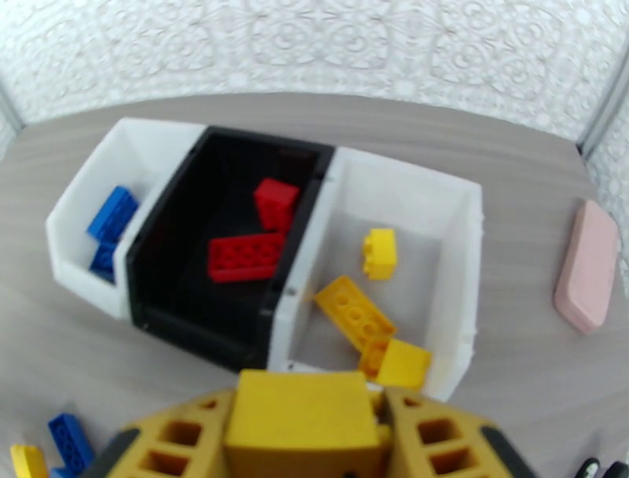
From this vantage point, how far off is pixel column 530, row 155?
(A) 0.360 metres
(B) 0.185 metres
A
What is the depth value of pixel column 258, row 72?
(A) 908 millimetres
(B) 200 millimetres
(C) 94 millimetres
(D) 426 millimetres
D
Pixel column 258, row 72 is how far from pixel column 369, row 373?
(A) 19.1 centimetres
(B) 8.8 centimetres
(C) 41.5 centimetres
C
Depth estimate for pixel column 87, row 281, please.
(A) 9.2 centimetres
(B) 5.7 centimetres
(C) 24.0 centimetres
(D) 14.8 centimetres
C
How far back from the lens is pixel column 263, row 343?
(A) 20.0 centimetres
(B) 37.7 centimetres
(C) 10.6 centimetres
A
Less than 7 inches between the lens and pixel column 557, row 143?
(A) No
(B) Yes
A
